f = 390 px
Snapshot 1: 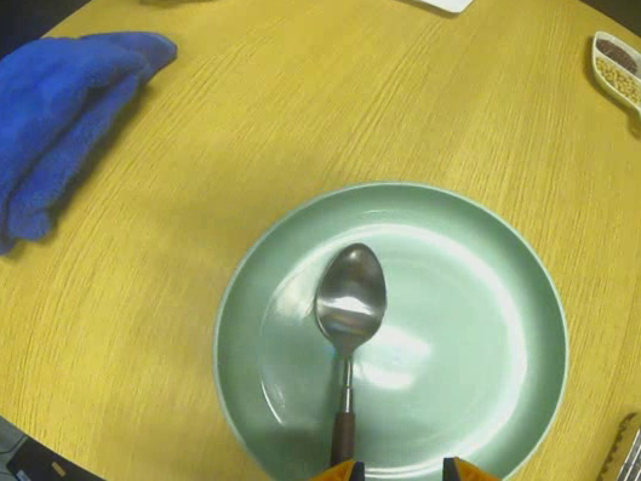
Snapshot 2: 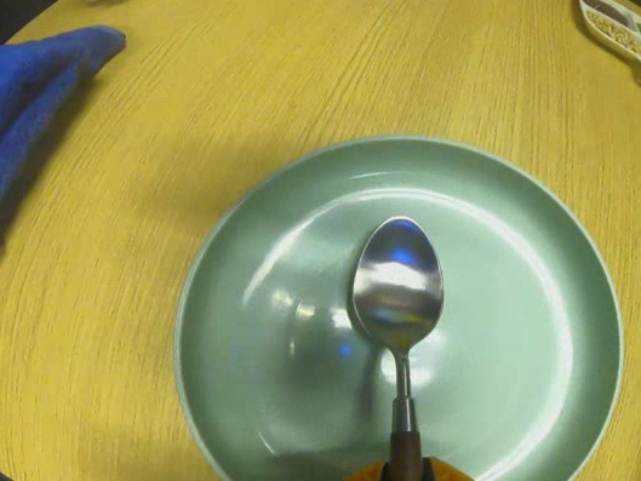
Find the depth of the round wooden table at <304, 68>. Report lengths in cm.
22.6
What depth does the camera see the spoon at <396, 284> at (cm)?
16.1
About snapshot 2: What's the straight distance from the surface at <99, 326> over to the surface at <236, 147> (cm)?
12.6
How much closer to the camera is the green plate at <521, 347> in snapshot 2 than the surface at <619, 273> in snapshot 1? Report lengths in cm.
8.8
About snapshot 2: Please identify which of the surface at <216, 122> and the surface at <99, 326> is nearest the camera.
surface at <99, 326>
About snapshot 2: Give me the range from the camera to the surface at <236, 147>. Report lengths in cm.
20.4
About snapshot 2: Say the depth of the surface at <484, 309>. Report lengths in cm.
16.9
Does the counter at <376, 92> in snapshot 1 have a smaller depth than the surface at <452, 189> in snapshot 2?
no
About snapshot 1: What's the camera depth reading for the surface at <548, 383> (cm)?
19.1
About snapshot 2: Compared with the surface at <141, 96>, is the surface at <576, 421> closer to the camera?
yes
